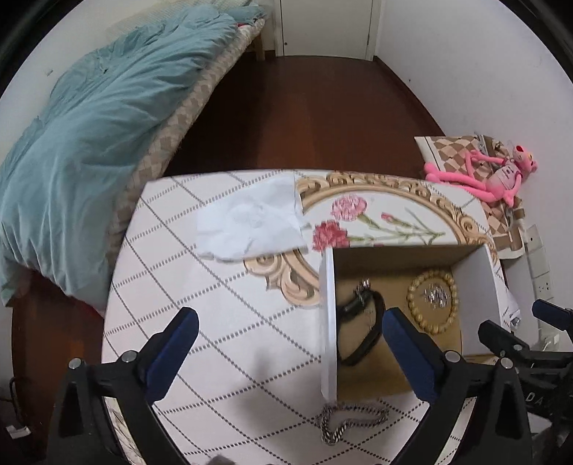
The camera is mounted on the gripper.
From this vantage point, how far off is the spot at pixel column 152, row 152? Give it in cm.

36.4 centimeters.

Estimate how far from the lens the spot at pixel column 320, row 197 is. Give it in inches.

11.2 inches.

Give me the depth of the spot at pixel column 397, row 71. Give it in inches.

50.7 inches.

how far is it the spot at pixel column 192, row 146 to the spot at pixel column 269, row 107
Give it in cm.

49.7 centimeters.

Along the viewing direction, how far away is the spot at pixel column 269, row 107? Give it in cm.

116.1 centimeters.

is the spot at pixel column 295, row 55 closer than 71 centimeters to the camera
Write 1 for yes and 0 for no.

0

